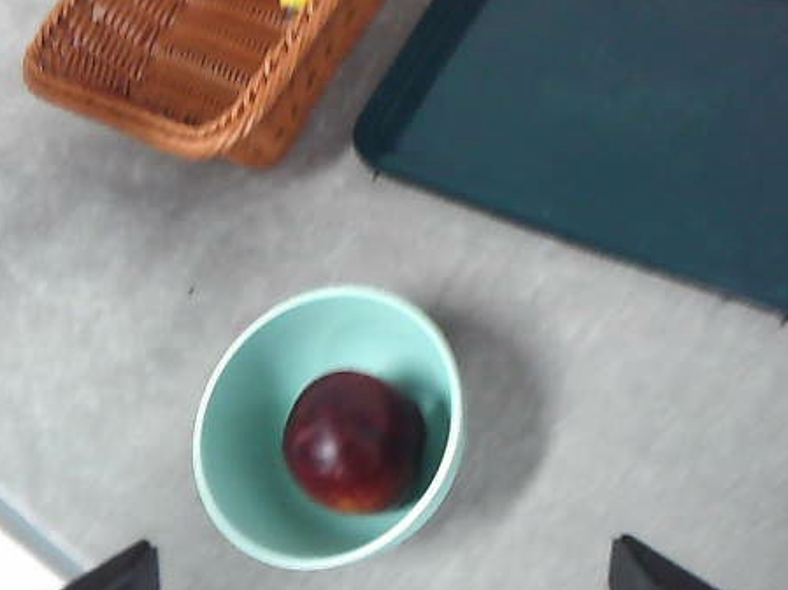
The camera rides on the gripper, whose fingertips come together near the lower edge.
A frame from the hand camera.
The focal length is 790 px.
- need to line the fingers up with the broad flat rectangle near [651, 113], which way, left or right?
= right
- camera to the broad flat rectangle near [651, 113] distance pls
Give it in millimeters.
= 373
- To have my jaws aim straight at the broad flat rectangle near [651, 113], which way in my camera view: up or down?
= up
